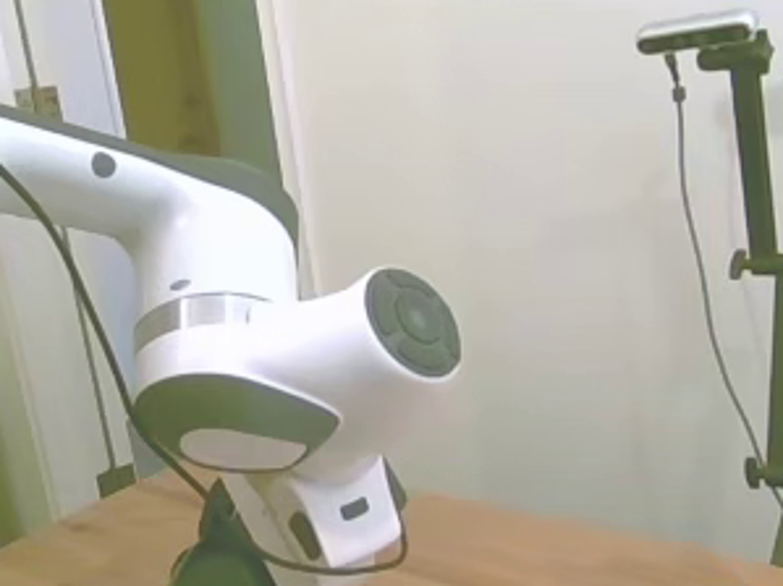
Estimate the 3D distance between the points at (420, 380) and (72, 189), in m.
0.21
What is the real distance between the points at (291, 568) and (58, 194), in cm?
29.9
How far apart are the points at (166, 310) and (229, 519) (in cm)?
26.3
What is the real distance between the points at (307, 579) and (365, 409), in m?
0.18
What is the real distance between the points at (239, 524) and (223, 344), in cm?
25.9
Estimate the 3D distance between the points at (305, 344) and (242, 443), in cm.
6.4
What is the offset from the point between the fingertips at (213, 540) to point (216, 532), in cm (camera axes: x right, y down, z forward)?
0.7, -1.2, -3.2
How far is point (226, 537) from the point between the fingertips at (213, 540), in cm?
4.7
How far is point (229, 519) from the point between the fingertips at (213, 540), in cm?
6.3
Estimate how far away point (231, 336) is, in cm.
53.9
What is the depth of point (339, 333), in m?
0.54
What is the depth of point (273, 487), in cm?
64.8
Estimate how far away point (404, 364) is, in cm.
54.3
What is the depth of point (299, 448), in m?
0.56
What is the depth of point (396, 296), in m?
0.56
